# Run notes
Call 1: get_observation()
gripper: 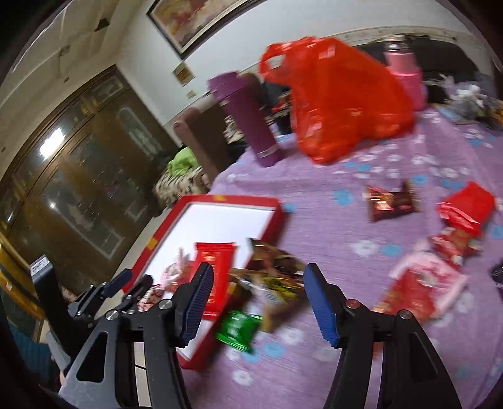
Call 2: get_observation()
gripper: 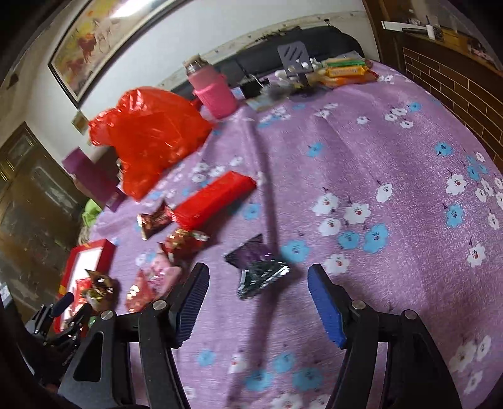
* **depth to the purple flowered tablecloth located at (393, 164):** 16.2 centimeters
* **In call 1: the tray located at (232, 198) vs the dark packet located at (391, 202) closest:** The dark packet
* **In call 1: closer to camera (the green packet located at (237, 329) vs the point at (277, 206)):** The green packet located at (237, 329)
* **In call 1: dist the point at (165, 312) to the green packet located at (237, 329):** 14.3 centimeters
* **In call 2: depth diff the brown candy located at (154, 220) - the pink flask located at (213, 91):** -10.6 centimeters
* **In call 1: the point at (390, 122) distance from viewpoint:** 24.8 centimeters
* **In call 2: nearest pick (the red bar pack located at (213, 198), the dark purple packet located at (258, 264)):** The dark purple packet
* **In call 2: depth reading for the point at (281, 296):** 15.0 centimeters
